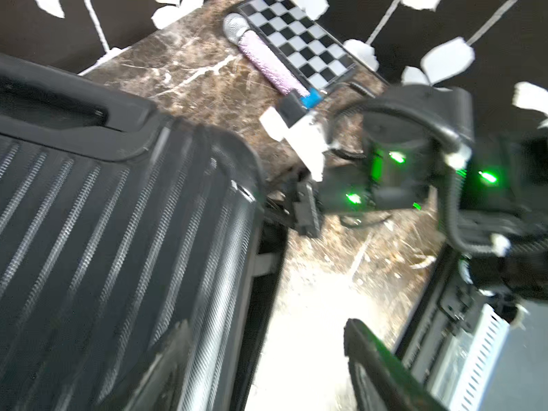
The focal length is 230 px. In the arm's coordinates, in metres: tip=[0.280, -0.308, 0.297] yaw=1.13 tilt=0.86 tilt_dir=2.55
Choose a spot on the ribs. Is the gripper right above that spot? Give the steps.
Ribs: at (75, 219)
Where the gripper would land: (247, 317)
Error right in the picture ≈ -0.118 m
Error up in the picture ≈ 0.058 m
Picture right, in the arm's axes = (cos(yaw), sin(yaw)) = (cos(1.13), sin(1.13)) = (0.427, 0.904)
Picture up, in the arm's axes = (-sin(yaw), cos(yaw)) = (-0.904, 0.427)
Move = error right × picture right + error up × picture up = -0.118 × (0.427, 0.904) + 0.058 × (-0.904, 0.427) = (-0.103, -0.082) m
New position = tip + move = (0.280, -0.308) + (-0.103, -0.082) = (0.177, -0.390) m
Length of the move = √((-0.103)² + (-0.082)²) = 0.132 m
Lined up (within 0.02 m)? 0.132 ≥ 0.02, so no
